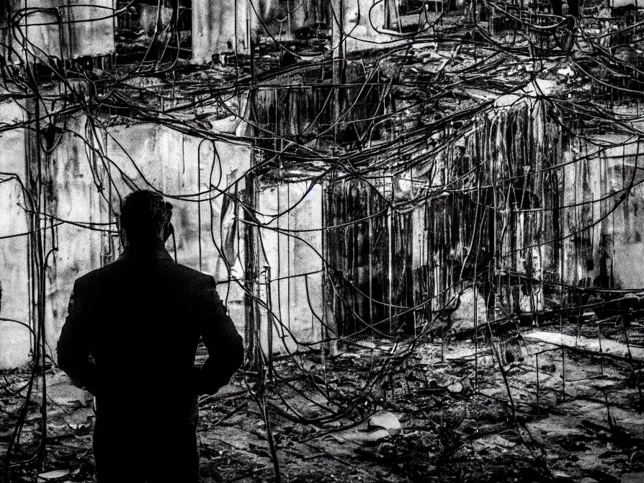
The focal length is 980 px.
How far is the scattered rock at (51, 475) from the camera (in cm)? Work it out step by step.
Edge pixels: (38, 478), (70, 470)
True size ≈ 21.6 cm
Apparent size = √((70 − 38)² + (478 − 470)²) = 33 px
Depth = focal length × true size / apparent size = 980 × 21.6 / 33 = 641.5 cm
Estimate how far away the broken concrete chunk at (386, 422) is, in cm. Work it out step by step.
Edge pixels: (370, 417), (400, 428)
True size ≈ 24.7 cm
Apparent size = √((400 − 370)² + (428 − 417)²) = 32 px
Depth = focal length × true size / apparent size = 980 × 24.7 / 32 = 756.4 cm
